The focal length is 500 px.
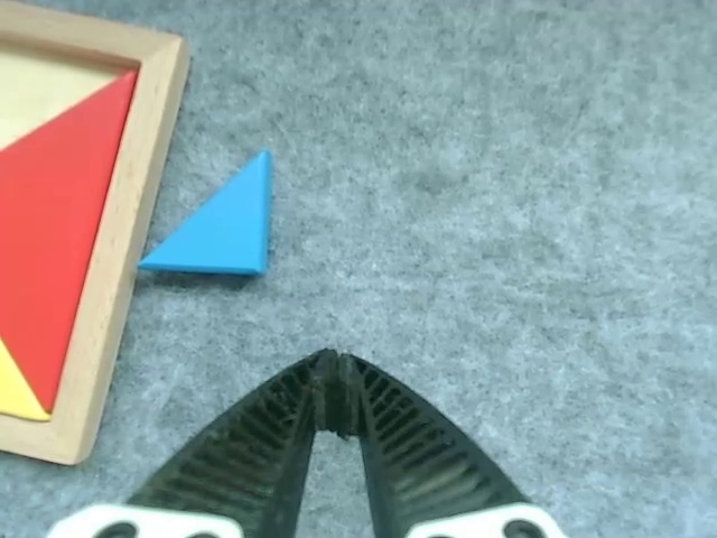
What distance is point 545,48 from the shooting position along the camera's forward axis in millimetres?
151

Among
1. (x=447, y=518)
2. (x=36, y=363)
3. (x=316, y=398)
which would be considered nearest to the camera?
(x=447, y=518)

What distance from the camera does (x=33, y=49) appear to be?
5.75 inches

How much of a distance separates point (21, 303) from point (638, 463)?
173 millimetres

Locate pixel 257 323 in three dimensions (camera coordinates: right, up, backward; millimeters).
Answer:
(-33, -15, -144)

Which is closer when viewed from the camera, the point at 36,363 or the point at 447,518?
the point at 447,518

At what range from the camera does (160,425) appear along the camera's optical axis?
14.2 cm

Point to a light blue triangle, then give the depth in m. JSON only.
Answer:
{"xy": [219, 230], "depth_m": 0.138}

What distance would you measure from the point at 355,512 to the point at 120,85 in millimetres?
134

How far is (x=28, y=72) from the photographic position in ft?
0.484

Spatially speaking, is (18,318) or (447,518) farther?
(18,318)

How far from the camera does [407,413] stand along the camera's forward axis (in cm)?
10.3

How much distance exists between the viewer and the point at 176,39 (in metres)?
0.142

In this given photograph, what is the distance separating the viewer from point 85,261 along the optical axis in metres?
0.137

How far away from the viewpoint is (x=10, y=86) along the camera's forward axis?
147 millimetres

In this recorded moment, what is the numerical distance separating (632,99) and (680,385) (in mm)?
84

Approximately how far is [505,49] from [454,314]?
0.263 feet

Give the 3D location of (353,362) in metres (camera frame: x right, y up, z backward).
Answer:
(-0.004, -0.023, -0.122)
